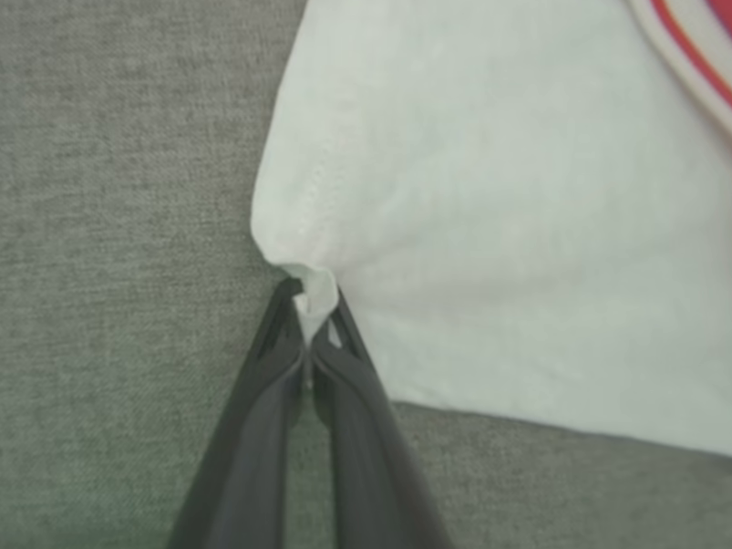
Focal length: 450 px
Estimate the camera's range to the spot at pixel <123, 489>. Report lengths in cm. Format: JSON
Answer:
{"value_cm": 8.6}
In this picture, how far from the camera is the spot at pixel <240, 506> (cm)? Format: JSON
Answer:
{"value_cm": 5.7}
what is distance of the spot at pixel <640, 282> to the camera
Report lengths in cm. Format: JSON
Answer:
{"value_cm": 10.8}
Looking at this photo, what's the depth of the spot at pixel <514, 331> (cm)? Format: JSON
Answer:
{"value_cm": 10.1}
